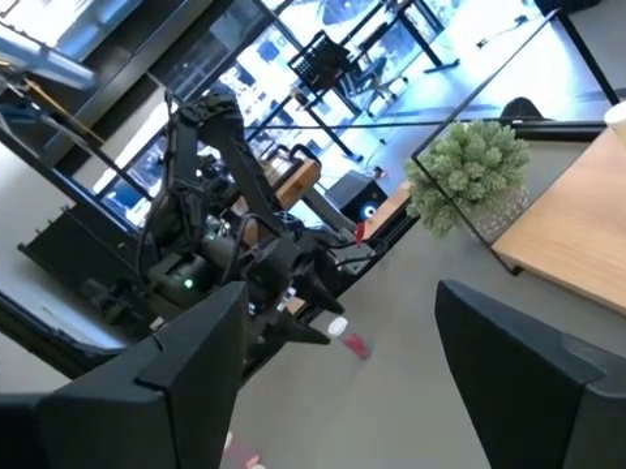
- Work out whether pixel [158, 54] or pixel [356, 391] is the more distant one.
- pixel [158, 54]
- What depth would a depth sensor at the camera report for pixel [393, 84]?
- 3.31 m
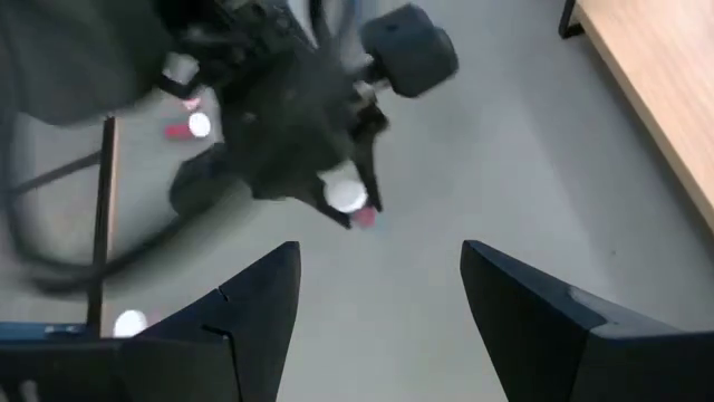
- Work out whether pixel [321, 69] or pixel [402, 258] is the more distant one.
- pixel [402, 258]
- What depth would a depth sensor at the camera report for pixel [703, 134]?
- 0.23 m
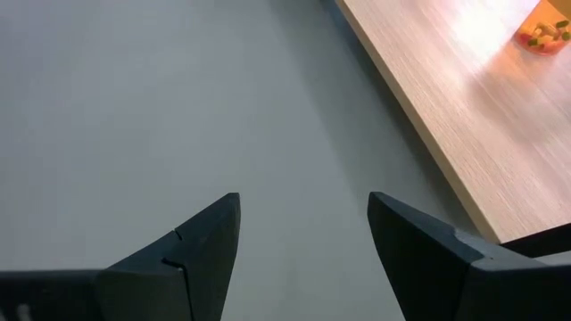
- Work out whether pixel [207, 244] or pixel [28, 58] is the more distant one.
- pixel [28, 58]
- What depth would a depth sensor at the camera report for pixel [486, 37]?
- 0.26 m
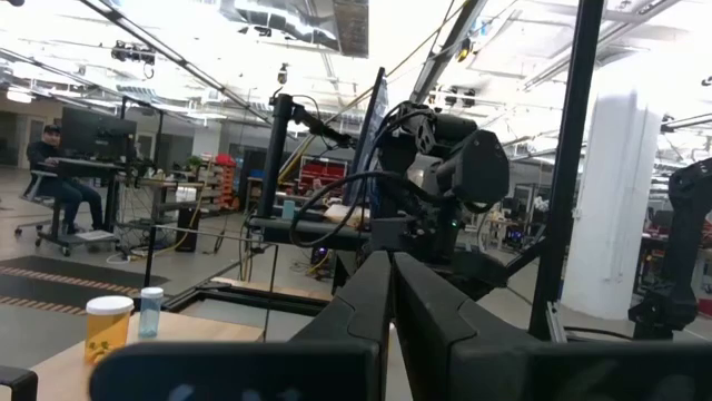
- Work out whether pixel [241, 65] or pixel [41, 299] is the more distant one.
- pixel [241, 65]
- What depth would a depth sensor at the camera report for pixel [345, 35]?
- 3.70 m
